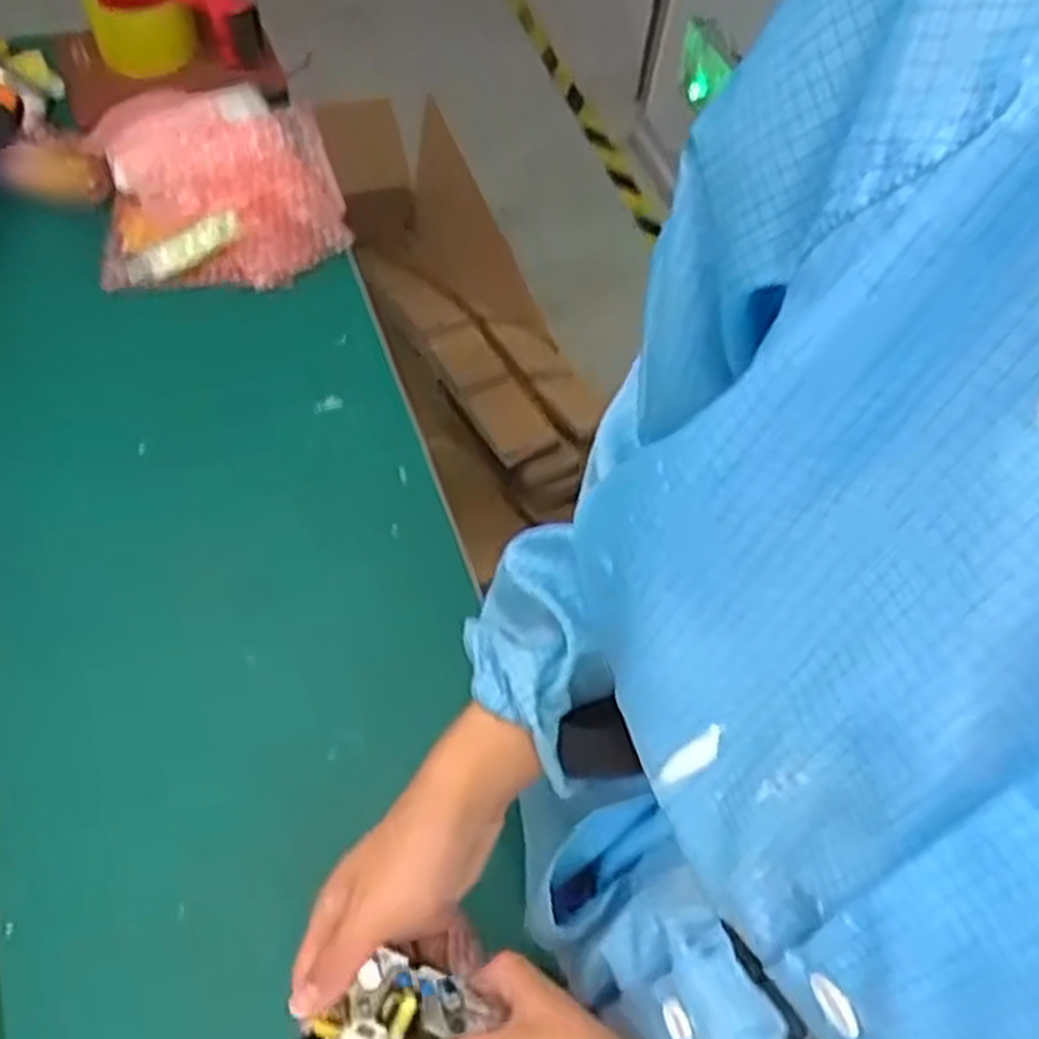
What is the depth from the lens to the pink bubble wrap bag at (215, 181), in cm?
89.7
